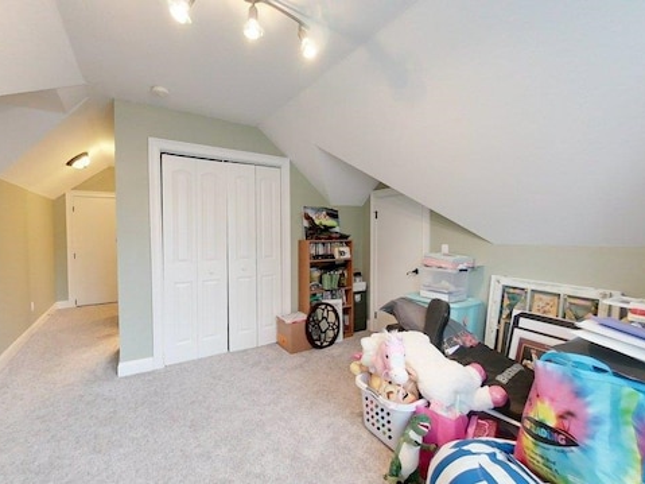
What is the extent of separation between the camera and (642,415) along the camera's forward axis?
3.32ft

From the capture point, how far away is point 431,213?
2978 millimetres

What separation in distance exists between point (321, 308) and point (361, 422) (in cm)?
143

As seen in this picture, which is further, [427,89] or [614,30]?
[427,89]

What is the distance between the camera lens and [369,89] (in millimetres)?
2012

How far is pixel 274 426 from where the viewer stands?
1939mm

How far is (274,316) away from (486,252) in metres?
2.27

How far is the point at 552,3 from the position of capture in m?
1.21

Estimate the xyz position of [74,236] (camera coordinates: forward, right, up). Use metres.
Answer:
(4.92, -4.13, 0.09)

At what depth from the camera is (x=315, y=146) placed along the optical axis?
2959 mm

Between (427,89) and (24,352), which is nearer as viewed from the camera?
(427,89)

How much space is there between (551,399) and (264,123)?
3092 millimetres

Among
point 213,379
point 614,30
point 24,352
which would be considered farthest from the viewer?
point 24,352

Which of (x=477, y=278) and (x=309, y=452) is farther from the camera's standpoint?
(x=477, y=278)

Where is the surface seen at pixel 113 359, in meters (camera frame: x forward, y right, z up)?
(2.96, -2.09, -1.17)

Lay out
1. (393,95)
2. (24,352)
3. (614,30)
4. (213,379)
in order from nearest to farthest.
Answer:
(614,30), (393,95), (213,379), (24,352)

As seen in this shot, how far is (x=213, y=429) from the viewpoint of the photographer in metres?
1.92

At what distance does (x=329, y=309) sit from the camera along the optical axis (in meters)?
3.34

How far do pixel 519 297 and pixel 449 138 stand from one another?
4.52 feet

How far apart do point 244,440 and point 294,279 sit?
189 cm

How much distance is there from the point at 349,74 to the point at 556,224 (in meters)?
1.72

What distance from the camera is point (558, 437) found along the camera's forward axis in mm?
1077

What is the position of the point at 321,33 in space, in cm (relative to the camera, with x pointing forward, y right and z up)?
(172, -1, 120)
